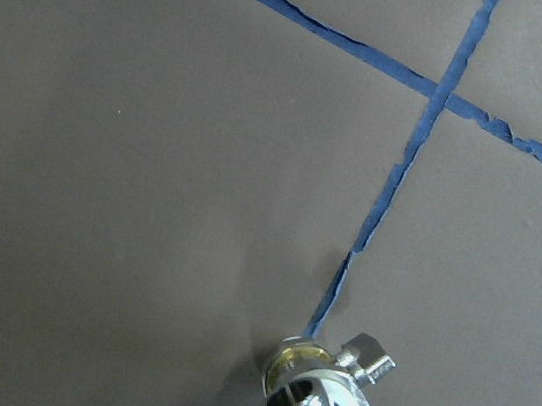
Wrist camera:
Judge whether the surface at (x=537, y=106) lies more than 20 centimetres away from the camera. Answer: yes
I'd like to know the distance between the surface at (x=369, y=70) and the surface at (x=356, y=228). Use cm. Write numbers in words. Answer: nine centimetres
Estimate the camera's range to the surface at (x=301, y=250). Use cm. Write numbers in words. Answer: thirty centimetres
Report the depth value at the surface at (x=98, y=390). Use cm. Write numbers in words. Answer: twenty-nine centimetres
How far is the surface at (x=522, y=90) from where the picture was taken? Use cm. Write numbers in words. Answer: thirty-one centimetres
